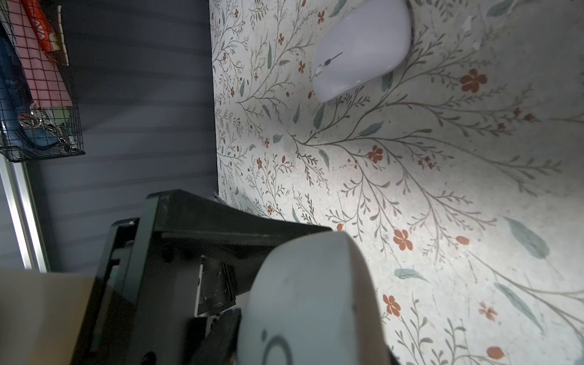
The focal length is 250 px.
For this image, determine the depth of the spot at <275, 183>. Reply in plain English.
The range from the camera to the spot at <275, 183> is 0.395 m.

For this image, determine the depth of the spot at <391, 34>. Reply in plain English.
The range from the camera to the spot at <391, 34> is 0.184 m.

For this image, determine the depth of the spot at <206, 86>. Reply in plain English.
The range from the camera to the spot at <206, 86> is 0.607 m.

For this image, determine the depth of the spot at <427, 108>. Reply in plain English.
The range from the camera to the spot at <427, 108> is 0.183 m.

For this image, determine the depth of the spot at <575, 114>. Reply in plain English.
The range from the camera to the spot at <575, 114> is 0.123 m.

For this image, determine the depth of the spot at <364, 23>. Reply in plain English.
The range from the camera to the spot at <364, 23> is 0.197 m.

